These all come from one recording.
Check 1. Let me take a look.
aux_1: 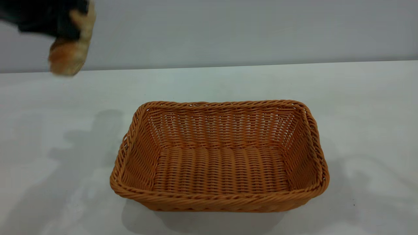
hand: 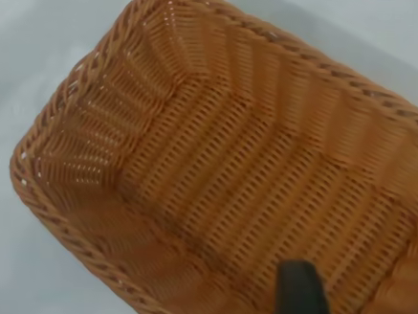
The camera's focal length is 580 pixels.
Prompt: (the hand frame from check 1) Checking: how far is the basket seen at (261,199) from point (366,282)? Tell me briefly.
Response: ~9.4 cm

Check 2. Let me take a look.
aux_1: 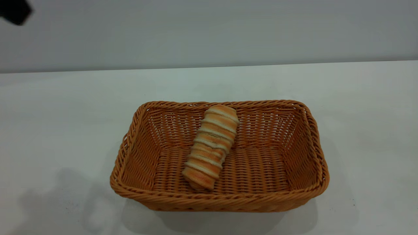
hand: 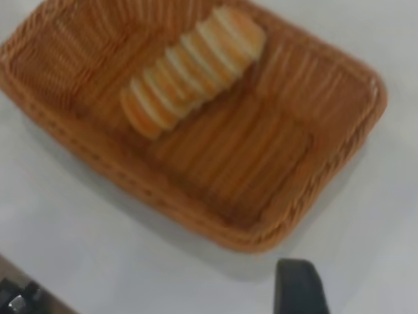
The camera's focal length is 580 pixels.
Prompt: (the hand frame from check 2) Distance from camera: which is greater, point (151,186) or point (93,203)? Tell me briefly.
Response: Point (93,203) is the more distant one.

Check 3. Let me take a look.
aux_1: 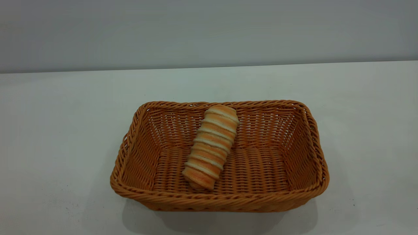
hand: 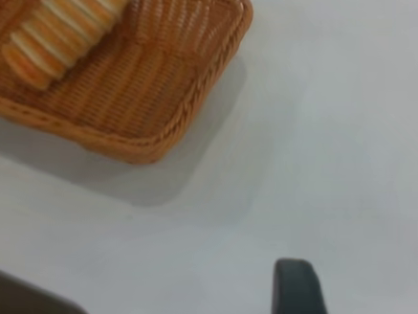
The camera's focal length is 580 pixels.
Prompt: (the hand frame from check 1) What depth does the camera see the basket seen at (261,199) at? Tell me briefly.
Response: Roughly 44.5 cm from the viewpoint.

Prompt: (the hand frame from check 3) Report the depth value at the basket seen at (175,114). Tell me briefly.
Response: 44.3 cm.

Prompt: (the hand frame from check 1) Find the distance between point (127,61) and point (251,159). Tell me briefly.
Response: It's about 12.1 cm.

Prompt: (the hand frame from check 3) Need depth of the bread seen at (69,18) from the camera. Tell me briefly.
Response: I'd estimate 52.0 cm.

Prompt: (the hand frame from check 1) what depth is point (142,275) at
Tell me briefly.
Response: About 38.7 cm.

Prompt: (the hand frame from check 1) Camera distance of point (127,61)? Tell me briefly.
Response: 43.8 cm or so.

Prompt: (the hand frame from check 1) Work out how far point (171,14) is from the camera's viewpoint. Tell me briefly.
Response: It's about 43.4 cm away.

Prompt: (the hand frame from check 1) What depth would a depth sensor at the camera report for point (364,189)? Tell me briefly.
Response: The depth is 43.1 cm.

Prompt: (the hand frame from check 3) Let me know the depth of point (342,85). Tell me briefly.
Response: Maybe 58.5 cm.

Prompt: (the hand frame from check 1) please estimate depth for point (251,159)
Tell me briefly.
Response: Maybe 45.5 cm.

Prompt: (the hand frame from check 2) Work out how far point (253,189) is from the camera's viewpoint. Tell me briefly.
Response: Close to 51.7 cm.

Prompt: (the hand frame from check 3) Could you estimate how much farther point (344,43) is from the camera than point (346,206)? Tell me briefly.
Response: About 9.3 cm.

